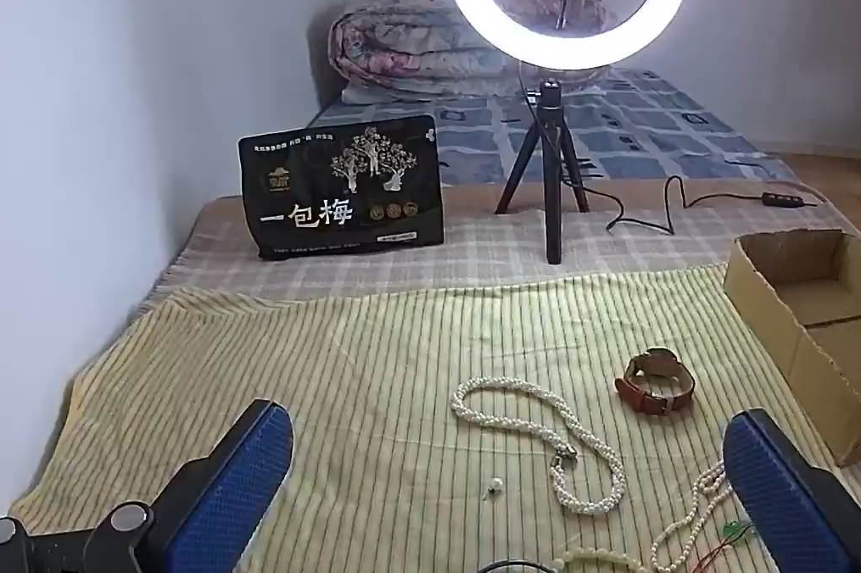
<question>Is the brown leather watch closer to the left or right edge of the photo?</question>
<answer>right</answer>
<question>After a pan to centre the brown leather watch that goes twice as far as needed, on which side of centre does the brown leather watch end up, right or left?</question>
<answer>left</answer>
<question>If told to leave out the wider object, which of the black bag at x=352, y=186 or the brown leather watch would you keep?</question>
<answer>the brown leather watch</answer>
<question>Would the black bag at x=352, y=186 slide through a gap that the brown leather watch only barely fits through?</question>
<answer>no</answer>
